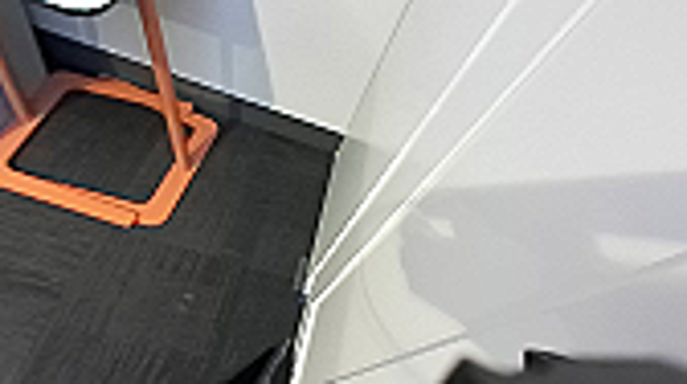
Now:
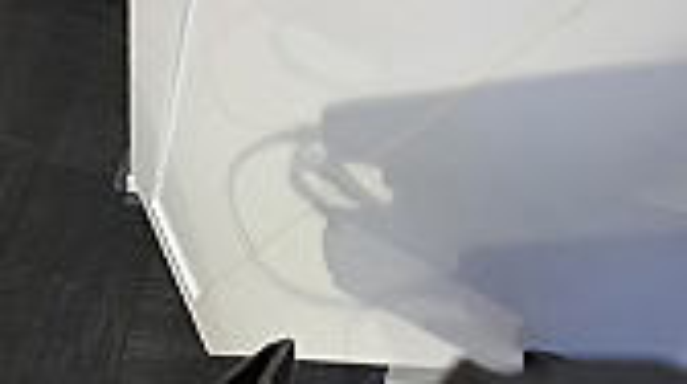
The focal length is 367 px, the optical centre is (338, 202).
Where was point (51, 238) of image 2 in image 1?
[252, 329]
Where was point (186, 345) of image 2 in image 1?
out of view
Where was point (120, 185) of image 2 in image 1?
[298, 287]
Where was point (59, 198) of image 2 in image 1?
[257, 296]
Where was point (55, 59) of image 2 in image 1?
[254, 189]
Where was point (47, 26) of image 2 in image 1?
[249, 165]
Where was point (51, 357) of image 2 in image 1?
out of view
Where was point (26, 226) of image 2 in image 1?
[237, 318]
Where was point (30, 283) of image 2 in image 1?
[240, 365]
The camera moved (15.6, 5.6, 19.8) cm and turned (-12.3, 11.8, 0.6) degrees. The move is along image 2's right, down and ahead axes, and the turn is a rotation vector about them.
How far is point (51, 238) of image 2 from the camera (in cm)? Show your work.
In image 1: (252, 329)
Lens distortion: small
With the camera's turn undone = (252, 329) rotated by (12.3, -11.8, -0.6) degrees = (175, 253)
Disparity in x = 175 − 51 = 124 px
Pixels from centre = 175 − 338 = -163 px
Depth = (focal length × move right − pixels from centre × move ahead) / disparity = (367 × 15.6 − (-163) × 19.8) / 124 = (5725.2 − (-3227.4)) / 124 = 8952.6 / 124 = 72.2 cm
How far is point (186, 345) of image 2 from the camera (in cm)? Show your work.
In image 1: out of view, so can't triangulate
Estimated depth ≈ 75.9 cm
